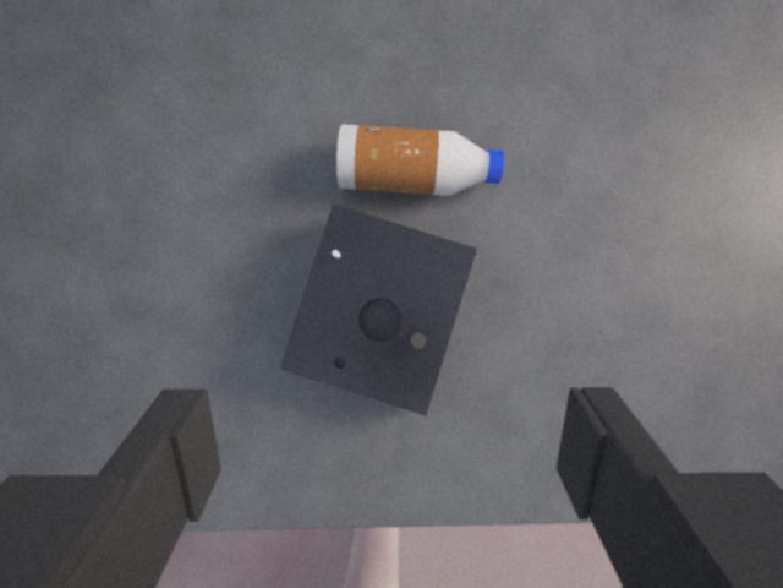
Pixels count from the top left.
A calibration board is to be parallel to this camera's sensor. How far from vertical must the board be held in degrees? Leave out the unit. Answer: 87
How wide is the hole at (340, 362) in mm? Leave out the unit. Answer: 10
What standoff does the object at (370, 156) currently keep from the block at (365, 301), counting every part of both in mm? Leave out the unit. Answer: 22
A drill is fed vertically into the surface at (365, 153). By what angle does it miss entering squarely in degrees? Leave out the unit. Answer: 11
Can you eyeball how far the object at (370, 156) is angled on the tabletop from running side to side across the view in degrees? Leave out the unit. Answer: 4
